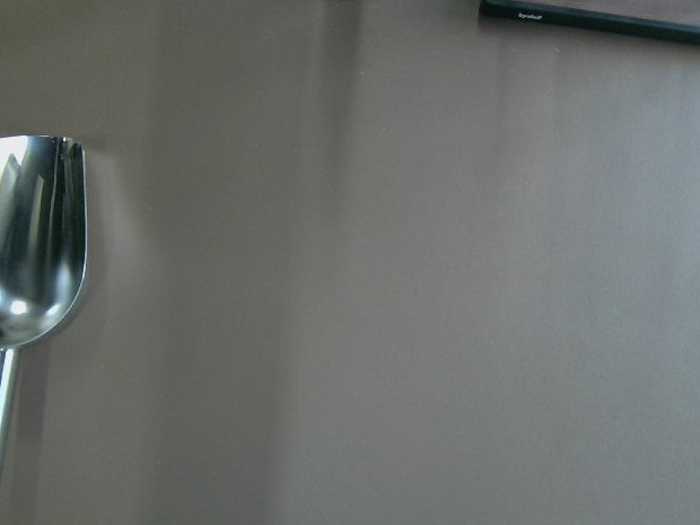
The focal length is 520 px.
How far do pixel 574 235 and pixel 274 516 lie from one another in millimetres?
284

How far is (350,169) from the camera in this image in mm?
361

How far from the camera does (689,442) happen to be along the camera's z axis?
35.8 cm

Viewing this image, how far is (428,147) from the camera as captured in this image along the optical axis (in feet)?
1.184

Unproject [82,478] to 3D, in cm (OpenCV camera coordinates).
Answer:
(-18.7, 15.1, 36.4)

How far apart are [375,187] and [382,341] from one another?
106mm

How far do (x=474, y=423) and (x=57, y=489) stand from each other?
296 mm

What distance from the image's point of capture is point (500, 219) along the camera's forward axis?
0.360 metres

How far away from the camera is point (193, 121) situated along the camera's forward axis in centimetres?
36.4

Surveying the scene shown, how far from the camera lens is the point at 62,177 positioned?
35.1 centimetres

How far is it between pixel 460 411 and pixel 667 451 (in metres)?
0.145

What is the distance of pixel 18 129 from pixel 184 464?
263 mm

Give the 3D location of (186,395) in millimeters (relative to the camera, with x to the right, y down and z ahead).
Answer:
(-114, 93, 363)

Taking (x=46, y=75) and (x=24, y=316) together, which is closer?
(x=24, y=316)

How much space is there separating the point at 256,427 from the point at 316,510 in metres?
0.071

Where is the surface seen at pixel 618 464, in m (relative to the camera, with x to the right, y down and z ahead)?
(0.184, 0.139, 0.358)

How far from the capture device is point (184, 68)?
1.194 feet

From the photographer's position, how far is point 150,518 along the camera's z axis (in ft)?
1.190

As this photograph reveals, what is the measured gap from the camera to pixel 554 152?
1.181 ft
